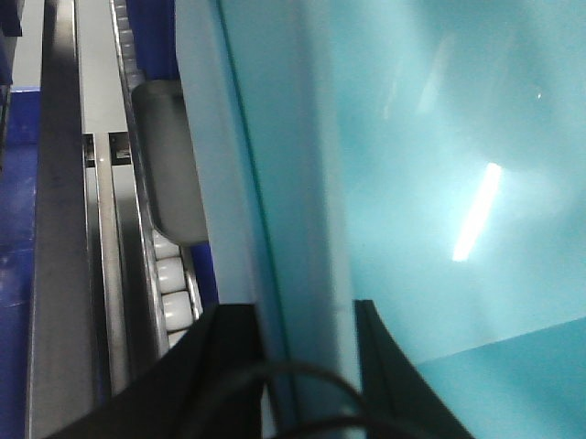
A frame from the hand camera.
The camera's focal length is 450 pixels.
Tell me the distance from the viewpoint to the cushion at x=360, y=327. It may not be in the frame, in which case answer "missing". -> missing
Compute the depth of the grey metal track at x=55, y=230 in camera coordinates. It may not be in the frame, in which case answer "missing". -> 37.1cm
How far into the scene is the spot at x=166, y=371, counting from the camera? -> 7.8cm
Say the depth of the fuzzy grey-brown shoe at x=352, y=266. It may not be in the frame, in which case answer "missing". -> missing
